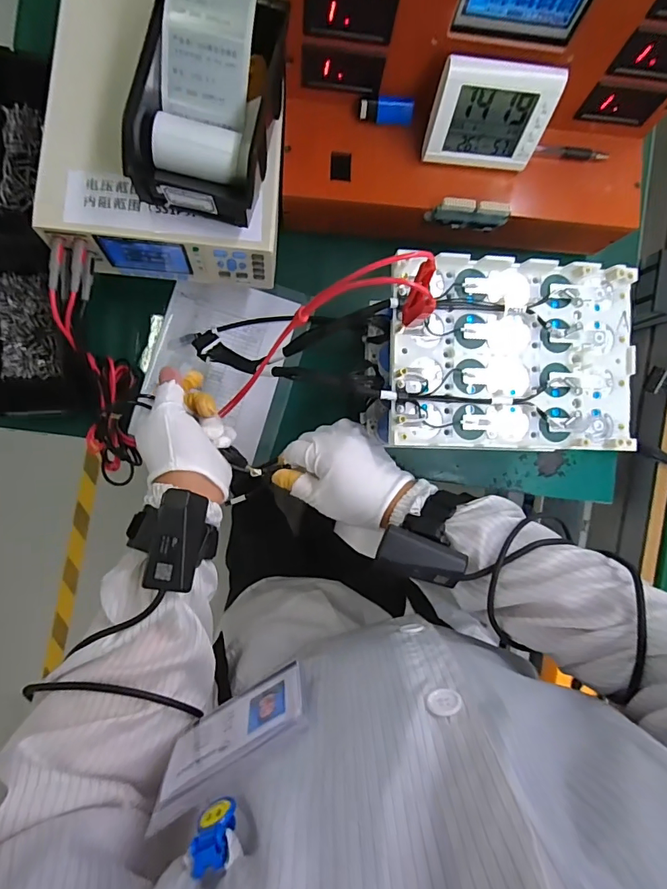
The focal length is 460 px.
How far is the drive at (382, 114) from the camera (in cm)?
47.1
